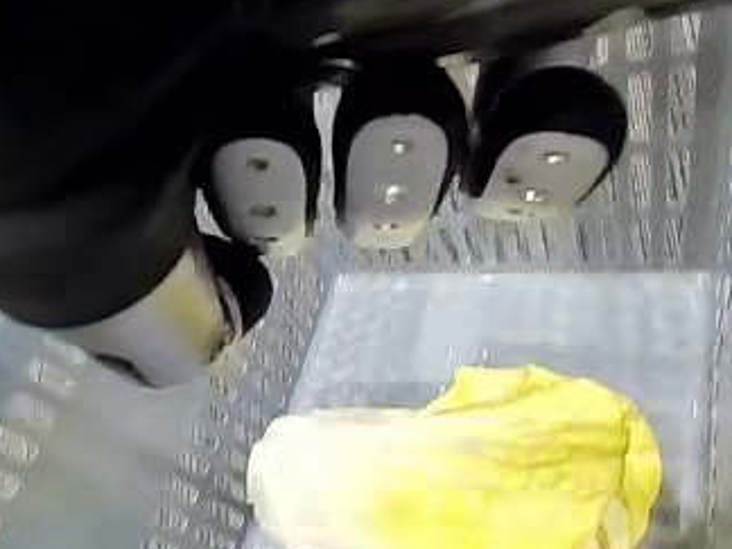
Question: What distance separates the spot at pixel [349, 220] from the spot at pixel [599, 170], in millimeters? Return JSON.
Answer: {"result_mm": 35}

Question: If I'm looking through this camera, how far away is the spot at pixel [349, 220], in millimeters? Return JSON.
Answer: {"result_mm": 104}

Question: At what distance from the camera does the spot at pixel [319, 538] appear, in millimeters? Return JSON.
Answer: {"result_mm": 312}

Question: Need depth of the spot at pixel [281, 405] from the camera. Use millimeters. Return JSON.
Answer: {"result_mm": 367}

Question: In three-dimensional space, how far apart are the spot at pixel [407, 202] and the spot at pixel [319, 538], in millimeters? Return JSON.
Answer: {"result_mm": 250}

